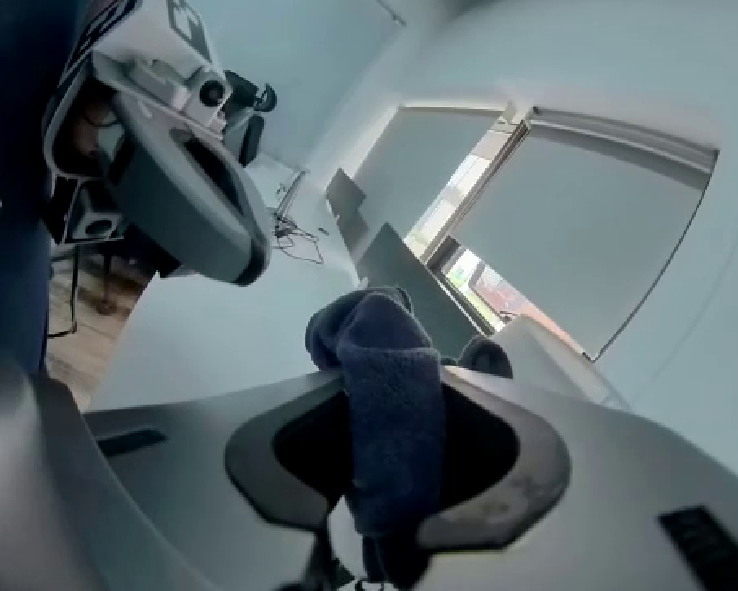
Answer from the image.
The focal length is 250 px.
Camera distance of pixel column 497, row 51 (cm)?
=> The camera is 79.0 cm from pixel column 497, row 51.
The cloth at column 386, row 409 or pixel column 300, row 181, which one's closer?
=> It's the cloth at column 386, row 409.
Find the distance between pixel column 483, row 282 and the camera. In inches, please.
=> Its depth is about 43.7 in.
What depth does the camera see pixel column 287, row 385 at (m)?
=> It's 0.091 m away.
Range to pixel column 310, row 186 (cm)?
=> Maybe 193.2 cm.
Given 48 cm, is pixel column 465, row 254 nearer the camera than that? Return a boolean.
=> False
